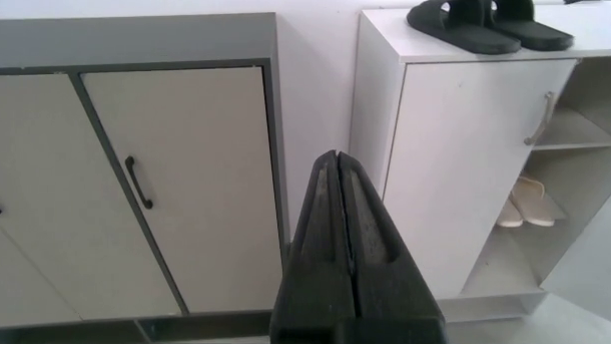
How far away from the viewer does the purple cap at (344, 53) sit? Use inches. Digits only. no purple cap visible
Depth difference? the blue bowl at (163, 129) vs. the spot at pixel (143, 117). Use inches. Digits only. can't see any blue bowl
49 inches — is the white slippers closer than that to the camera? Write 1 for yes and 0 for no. 1
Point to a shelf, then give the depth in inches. (582, 143), 25.5 inches
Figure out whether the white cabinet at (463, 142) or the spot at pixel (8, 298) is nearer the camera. white cabinet at (463, 142)
